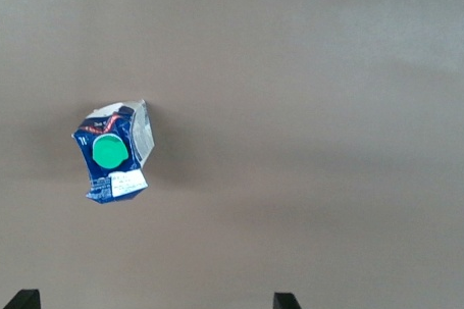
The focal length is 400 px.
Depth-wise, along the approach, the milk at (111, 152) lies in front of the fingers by 23.4cm.
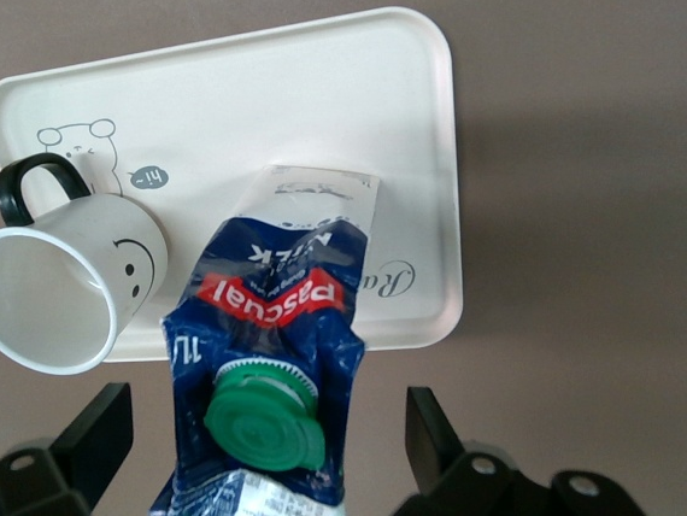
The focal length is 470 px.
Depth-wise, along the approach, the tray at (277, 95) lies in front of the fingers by 14.0cm.
